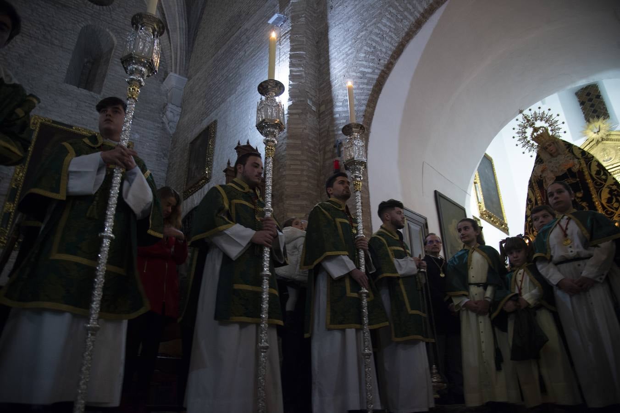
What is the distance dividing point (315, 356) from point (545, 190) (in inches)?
183

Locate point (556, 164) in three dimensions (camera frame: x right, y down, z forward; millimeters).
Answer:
(3463, -582, 6121)

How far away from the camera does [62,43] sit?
31.6 feet

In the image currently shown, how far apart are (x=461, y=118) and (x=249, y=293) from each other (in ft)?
19.0

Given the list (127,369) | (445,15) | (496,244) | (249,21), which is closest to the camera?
(127,369)

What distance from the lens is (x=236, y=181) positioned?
122 inches

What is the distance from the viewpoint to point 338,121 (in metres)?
6.19

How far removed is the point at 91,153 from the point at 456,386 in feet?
12.0

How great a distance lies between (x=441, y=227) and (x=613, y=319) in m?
3.56

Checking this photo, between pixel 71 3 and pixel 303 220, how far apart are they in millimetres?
8970

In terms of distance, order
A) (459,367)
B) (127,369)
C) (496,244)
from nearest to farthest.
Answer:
(127,369)
(459,367)
(496,244)

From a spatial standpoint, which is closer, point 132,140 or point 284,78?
point 284,78

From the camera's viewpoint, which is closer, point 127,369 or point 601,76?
point 127,369

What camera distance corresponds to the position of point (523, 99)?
7676mm

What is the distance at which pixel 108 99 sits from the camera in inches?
98.2

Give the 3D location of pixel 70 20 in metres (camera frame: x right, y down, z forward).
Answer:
(-5.49, -4.26, 10.00)

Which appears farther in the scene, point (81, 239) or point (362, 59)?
point (362, 59)

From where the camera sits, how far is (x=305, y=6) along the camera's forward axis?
731 centimetres

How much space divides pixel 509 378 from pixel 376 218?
254cm

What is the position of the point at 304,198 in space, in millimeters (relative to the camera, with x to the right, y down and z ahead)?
(-69, -111, 5699)

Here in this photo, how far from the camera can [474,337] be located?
3609mm

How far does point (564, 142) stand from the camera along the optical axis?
6.27 m

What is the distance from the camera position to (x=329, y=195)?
12.3 ft
